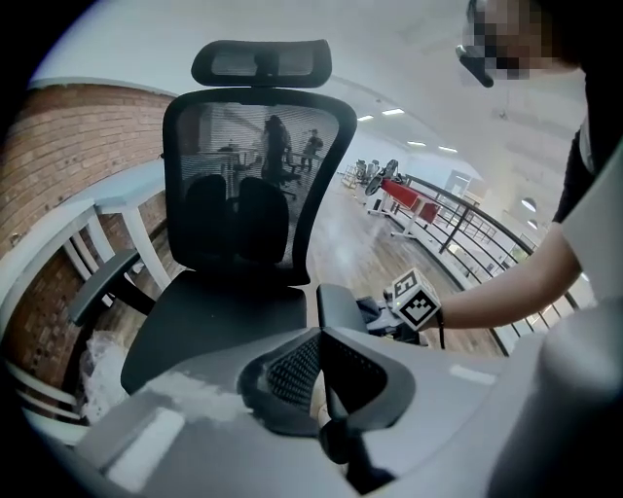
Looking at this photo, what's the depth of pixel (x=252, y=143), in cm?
Roughly 29.2 cm.

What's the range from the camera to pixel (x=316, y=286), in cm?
I'd say 116.8 cm.

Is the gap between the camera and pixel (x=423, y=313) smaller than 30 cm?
yes

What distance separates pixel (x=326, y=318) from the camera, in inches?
Approximately 9.4 in.

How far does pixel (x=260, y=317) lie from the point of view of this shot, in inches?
15.8 in.

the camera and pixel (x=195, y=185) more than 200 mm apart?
yes

